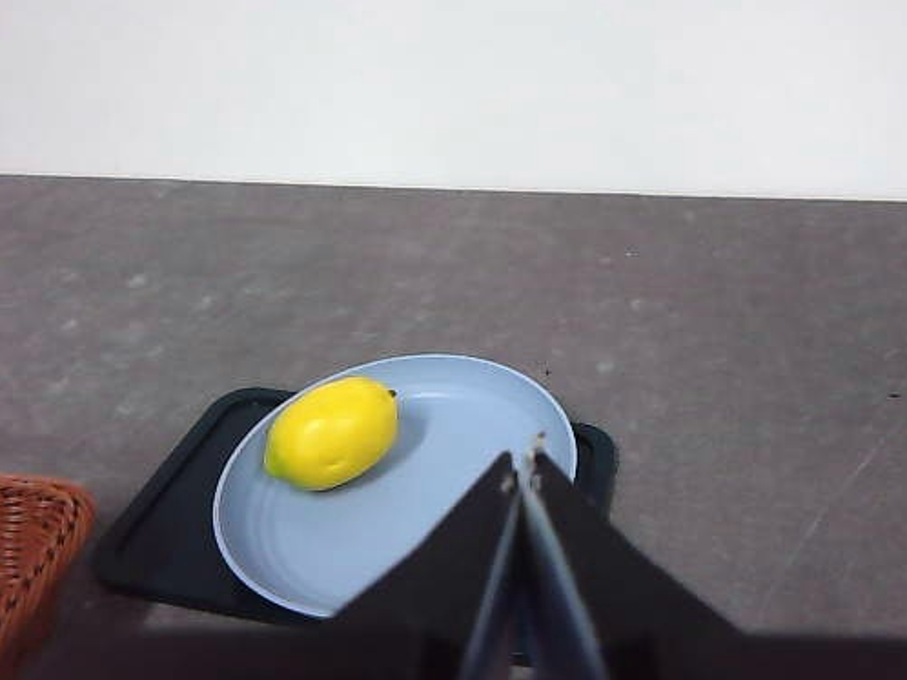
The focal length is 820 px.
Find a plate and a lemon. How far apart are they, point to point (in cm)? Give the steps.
Plate: at (403, 500), depth ~ 46.3 cm
Lemon: at (332, 431), depth ~ 44.8 cm
Difference in the image plane ~ 5.5 cm
Depth difference = 46.3 - 44.8 = 1.5 cm
Straight-line distance = sqrt(difference in the image plane**2 + depth difference**2) = sqrt(5.5**2 + 1.5**2) = 5.7 cm
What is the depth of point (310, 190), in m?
0.835
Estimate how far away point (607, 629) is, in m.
0.079
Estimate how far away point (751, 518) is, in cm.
45.4
